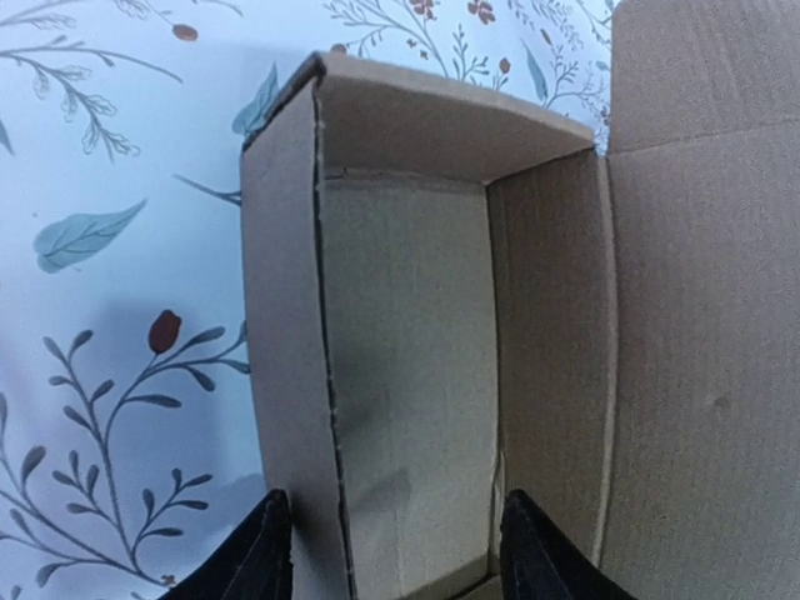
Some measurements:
Approach-axis distance from fingertips to the box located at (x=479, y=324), please. Give it in millimetres.
70 millimetres

Along the tool's pointing axis, how far past the tip is the red flower located at (x=165, y=330)? Give it in millimetres.
22 millimetres

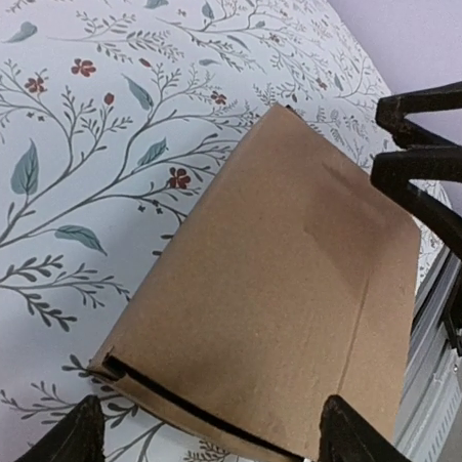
Approach-axis distance from fingertips to the cardboard located at (x=273, y=307), please. Give it in millimetres.
50 millimetres

Along the tool's pointing axis, how far past the tip is the red flower located at (x=179, y=179)? Give it in millimetres.
140 millimetres

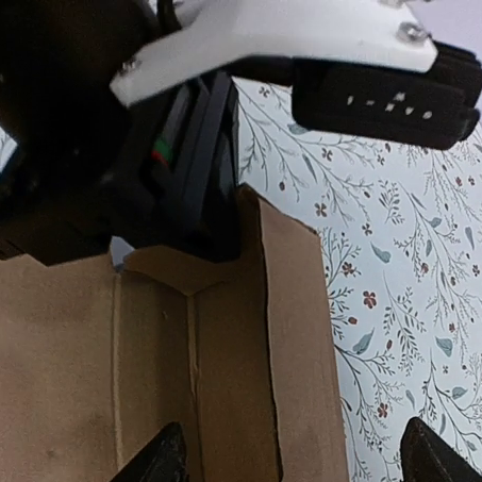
Approach-axis distance from fingertips to the box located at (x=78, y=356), please. Give it in millimetres.
68 millimetres

Along the tool's pointing axis, how far past the tip is the red flower located at (x=368, y=297)? Give it in millimetres.
217 millimetres

